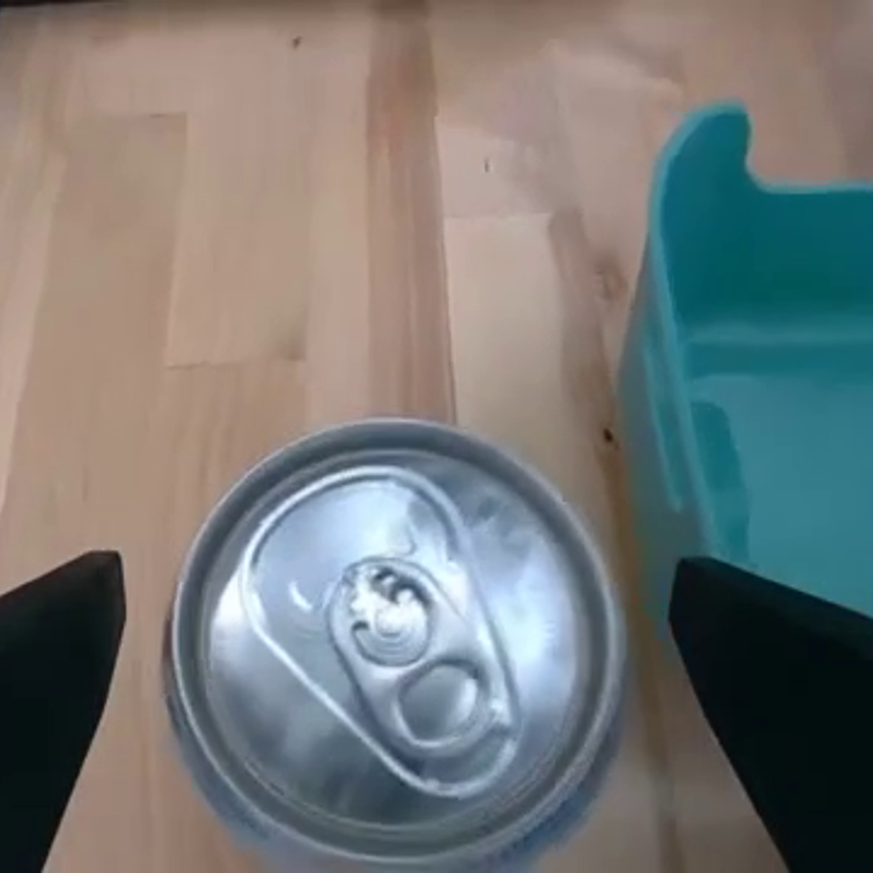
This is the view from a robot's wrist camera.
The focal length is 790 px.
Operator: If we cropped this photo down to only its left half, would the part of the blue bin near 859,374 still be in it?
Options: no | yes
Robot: no
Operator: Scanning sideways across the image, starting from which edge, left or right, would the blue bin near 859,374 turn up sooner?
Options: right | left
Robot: right
